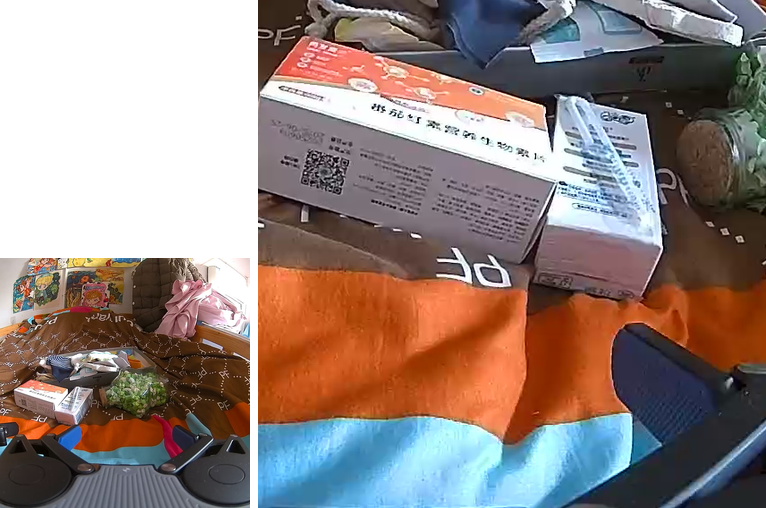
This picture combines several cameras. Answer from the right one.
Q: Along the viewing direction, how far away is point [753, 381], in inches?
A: about 3.6 in
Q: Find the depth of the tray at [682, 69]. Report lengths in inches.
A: about 15.4 in
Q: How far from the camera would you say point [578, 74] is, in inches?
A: about 14.6 in
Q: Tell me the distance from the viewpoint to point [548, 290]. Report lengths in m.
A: about 0.292 m
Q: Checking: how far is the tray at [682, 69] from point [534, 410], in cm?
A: about 25.1 cm
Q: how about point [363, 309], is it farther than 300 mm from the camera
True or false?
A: false
